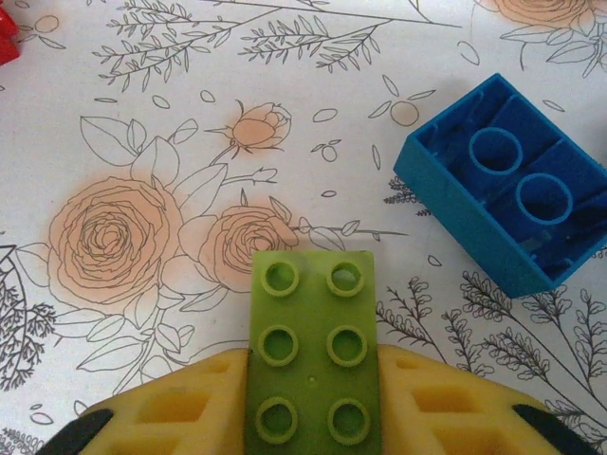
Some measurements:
What's the depth of the lime green lego near (313, 351) in this frame?
a) 1.6 inches
b) 0.4 inches
c) 0.8 inches
d) 3.4 inches
-> d)
What's the depth of the blue lego near (503, 194) in this frame?
a) 7.4 inches
b) 1.7 inches
c) 3.5 inches
d) 0.8 inches
-> c)
What's the depth of the surface at (463, 140) in this frame?
a) 2.0 inches
b) 3.9 inches
-> b)
What's the depth of the surface at (473, 75) in this frame?
a) 7.8 inches
b) 3.0 inches
c) 4.9 inches
d) 12.6 inches
-> c)
What's the depth of the surface at (45, 398) in this frame?
a) 6.9 inches
b) 3.8 inches
c) 2.1 inches
-> b)
What's the depth of the surface at (449, 32) in this frame?
a) 5.1 inches
b) 2.6 inches
-> a)
Can you tell how far the surface at (321, 307) is from the camera?
a) 1.7 inches
b) 3.5 inches
c) 0.8 inches
d) 7.3 inches
-> b)
